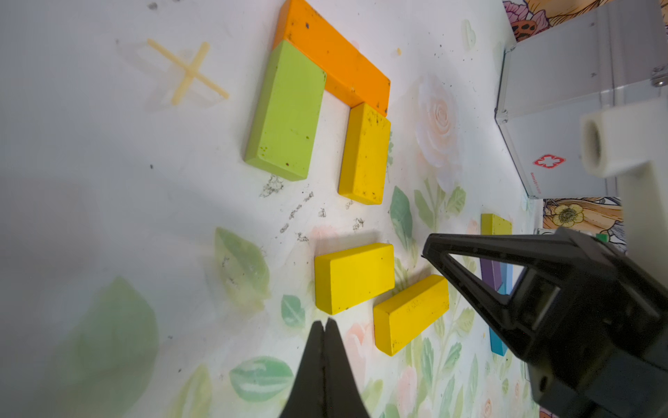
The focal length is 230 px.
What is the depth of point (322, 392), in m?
0.06
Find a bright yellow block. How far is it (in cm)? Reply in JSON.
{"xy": [367, 138], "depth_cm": 15.5}
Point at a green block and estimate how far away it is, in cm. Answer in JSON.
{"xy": [279, 150], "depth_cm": 11.5}
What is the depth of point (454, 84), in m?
0.28
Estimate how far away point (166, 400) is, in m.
0.09
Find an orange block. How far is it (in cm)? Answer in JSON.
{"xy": [358, 83], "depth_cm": 15.2}
